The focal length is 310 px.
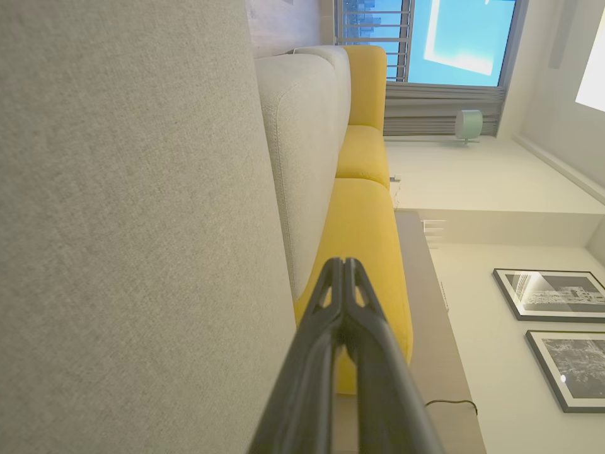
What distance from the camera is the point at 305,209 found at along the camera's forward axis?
2.570 feet

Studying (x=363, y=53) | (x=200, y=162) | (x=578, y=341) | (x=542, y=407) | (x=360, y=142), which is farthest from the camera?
(x=363, y=53)

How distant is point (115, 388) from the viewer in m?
0.17

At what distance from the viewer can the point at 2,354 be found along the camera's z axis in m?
0.12

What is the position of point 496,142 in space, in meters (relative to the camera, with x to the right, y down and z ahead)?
(2.331, -1.030, 3.466)

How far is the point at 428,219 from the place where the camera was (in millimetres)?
2086

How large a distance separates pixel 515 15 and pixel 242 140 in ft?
14.20

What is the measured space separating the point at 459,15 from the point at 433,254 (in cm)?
298.5

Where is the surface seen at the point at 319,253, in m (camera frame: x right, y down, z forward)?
(0.063, 0.099, 1.135)

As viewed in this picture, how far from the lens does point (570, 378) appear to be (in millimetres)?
1151

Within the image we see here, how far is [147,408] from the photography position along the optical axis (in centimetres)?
19.1

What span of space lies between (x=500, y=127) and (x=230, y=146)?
4.19 meters

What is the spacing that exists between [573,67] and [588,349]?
2.77 m

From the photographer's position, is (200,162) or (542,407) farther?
(542,407)

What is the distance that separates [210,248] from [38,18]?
6.50 inches

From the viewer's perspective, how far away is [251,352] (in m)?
0.34

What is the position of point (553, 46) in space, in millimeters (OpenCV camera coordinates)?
(2634, -1925, 2930)

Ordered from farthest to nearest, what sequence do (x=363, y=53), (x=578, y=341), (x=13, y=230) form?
(x=363, y=53) > (x=578, y=341) > (x=13, y=230)

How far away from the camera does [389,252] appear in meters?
1.16

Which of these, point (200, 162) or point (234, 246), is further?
point (234, 246)

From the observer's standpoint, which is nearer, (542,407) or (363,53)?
(542,407)

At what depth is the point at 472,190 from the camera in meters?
2.28

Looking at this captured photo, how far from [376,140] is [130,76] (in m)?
2.46
